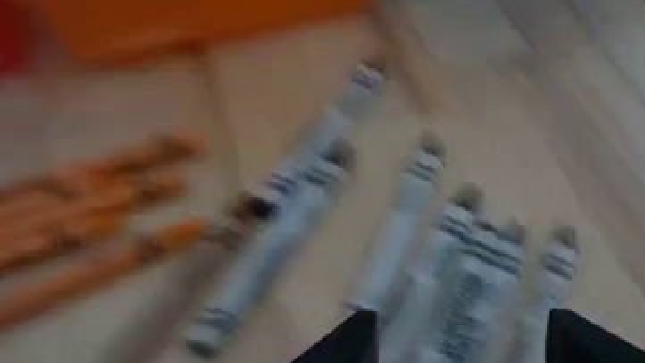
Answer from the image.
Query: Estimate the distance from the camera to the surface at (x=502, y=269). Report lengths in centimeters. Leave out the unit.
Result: 18.1
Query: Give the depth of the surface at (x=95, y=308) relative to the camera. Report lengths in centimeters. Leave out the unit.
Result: 18.8
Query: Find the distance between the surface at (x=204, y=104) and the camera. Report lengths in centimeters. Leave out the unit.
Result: 24.6
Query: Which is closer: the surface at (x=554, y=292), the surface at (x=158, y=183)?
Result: surface at (x=554, y=292)
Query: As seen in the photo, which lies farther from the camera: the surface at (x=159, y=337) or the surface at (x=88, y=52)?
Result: surface at (x=88, y=52)
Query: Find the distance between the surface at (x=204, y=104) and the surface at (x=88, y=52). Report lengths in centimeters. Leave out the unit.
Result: 5.0
